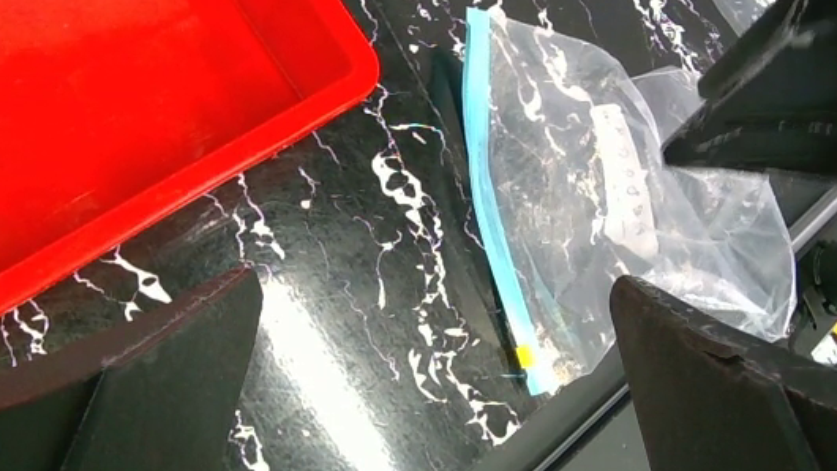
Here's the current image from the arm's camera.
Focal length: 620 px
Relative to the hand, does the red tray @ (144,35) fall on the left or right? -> left
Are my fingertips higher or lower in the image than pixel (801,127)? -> lower
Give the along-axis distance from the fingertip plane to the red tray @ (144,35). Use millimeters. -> about 219 millimeters
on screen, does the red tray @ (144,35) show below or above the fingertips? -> above
